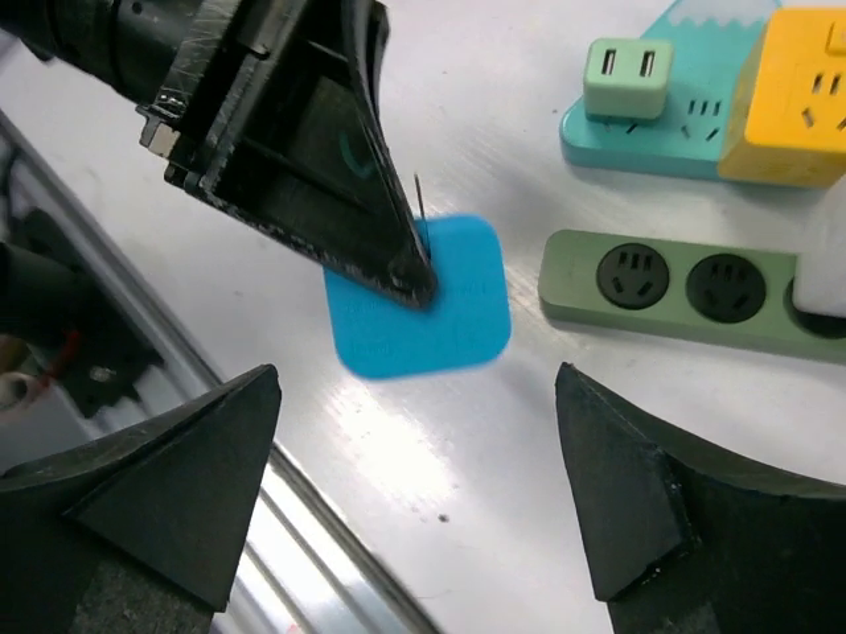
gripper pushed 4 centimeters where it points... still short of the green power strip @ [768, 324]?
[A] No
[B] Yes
[B]

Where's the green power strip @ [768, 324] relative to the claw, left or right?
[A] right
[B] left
[A]

